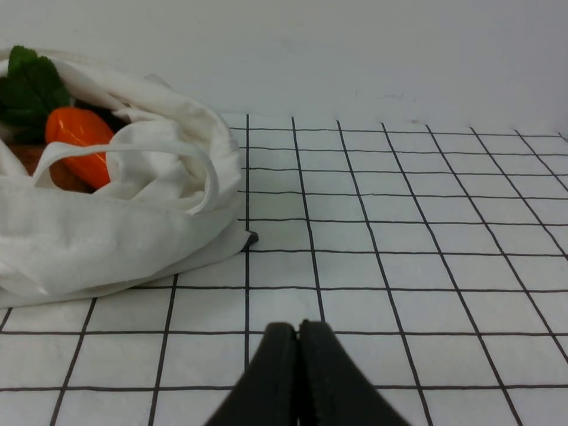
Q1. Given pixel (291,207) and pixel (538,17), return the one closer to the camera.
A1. pixel (291,207)

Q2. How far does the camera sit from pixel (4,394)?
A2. 268 millimetres

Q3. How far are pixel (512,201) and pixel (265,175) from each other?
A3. 216 millimetres

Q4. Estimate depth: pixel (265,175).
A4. 468 millimetres

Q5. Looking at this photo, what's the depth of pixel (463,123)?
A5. 586 millimetres

